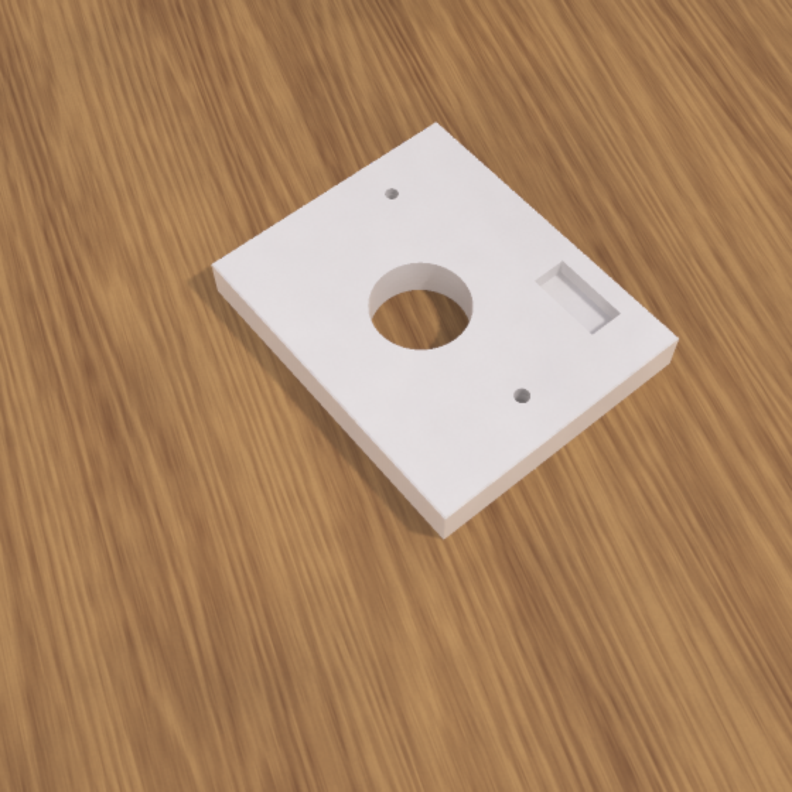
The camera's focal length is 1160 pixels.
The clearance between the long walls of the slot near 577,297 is 11mm.
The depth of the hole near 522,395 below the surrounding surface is 6mm.
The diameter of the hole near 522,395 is 5mm.
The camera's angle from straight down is 30°.
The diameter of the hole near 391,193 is 4mm.
